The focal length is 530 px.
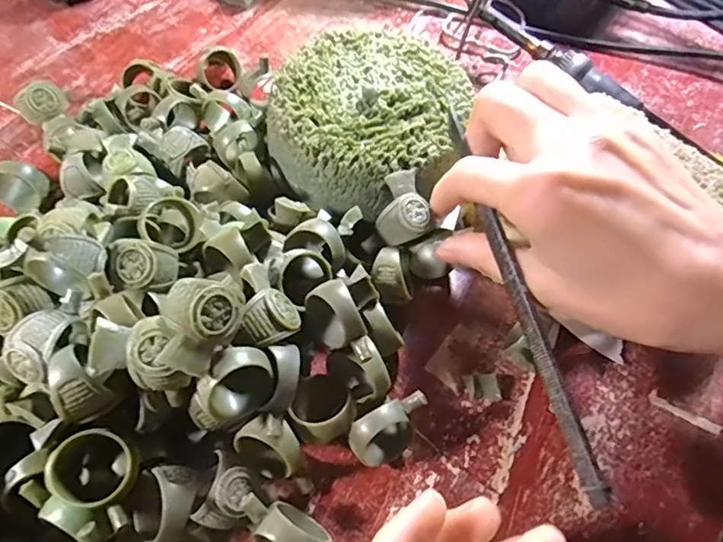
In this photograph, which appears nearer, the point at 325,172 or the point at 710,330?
the point at 710,330

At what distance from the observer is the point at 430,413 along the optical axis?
219mm

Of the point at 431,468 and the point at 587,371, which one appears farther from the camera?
the point at 587,371

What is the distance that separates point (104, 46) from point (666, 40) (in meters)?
0.379

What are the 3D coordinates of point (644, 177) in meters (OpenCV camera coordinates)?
(0.092, -0.030, 0.172)

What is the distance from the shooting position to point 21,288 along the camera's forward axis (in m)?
0.197

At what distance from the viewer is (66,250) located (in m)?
0.189

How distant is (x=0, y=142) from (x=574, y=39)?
364 mm

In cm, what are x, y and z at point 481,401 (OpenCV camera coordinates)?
(5.1, 5.5, 22.3)

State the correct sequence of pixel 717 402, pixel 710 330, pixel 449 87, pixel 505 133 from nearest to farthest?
pixel 710 330
pixel 505 133
pixel 717 402
pixel 449 87

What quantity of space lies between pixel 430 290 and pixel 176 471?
0.133 m

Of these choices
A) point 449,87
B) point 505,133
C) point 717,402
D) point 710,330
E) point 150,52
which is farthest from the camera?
point 150,52

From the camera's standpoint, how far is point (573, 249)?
0.171m

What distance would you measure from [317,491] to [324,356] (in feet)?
0.168

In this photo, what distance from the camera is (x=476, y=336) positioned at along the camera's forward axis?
240 mm

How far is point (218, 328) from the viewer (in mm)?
171

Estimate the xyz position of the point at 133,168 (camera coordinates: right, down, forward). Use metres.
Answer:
(-0.112, -0.050, 0.258)

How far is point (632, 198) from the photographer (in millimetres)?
167

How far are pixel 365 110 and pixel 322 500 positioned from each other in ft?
0.563

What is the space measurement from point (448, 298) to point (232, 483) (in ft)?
0.411

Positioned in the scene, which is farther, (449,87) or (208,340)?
(449,87)

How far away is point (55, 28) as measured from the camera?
35.9cm

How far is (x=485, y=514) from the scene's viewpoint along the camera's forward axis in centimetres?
15.9
